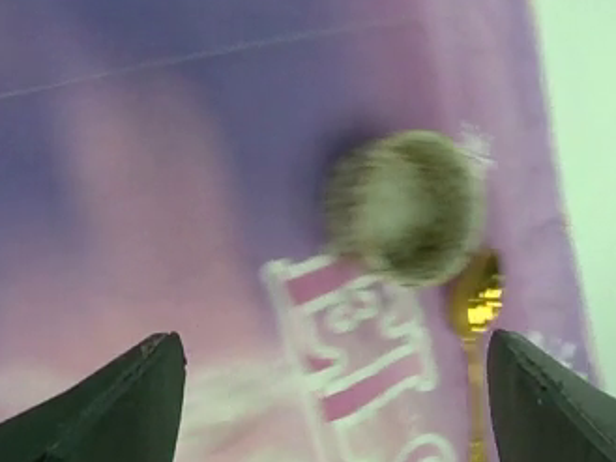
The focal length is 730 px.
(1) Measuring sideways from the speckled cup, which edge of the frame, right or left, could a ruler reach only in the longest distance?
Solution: Left.
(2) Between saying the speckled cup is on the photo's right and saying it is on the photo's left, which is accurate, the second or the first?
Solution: The first.
